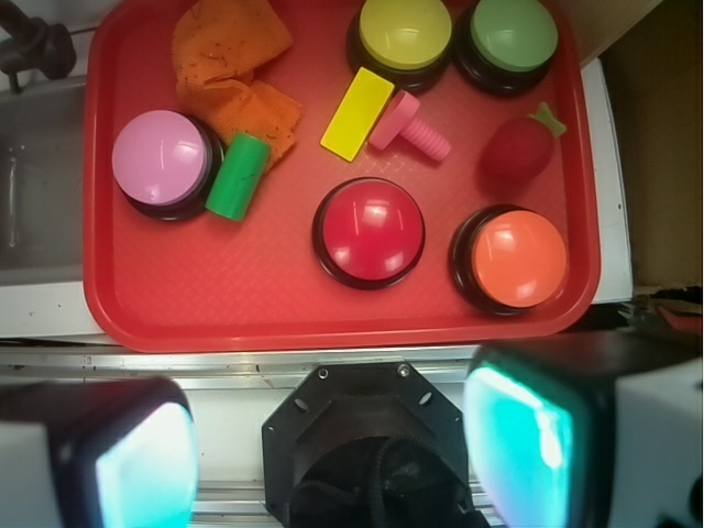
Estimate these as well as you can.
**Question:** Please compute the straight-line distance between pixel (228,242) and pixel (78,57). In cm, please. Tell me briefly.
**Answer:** Roughly 21.6 cm in a straight line.

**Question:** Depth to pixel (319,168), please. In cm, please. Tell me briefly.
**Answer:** Somewhere near 29.1 cm.

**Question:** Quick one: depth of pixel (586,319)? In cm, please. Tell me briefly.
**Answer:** I'd estimate 29.7 cm.

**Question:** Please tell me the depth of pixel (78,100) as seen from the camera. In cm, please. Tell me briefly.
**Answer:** Somewhere near 29.2 cm.

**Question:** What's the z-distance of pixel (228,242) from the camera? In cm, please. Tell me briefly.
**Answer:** It's about 28.7 cm away.

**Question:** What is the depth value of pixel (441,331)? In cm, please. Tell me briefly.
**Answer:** 27.8 cm from the camera.

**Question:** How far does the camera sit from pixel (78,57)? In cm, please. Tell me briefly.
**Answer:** Depth: 29.3 cm.

